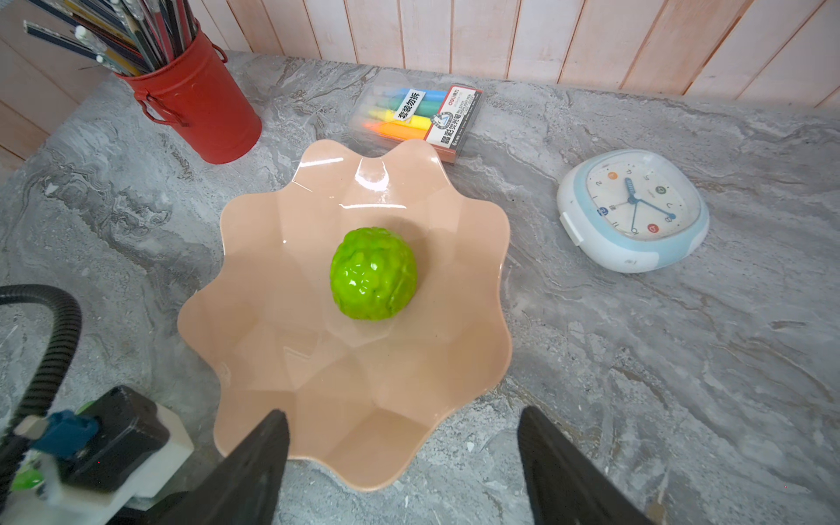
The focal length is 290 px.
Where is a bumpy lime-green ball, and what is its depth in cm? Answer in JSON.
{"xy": [374, 265], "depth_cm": 21.0}
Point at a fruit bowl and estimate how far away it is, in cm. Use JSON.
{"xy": [365, 383], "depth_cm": 23.2}
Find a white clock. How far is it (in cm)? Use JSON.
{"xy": [634, 212], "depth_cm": 23.3}
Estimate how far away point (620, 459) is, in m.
0.204
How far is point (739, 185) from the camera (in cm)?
26.9
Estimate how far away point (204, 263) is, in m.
0.325
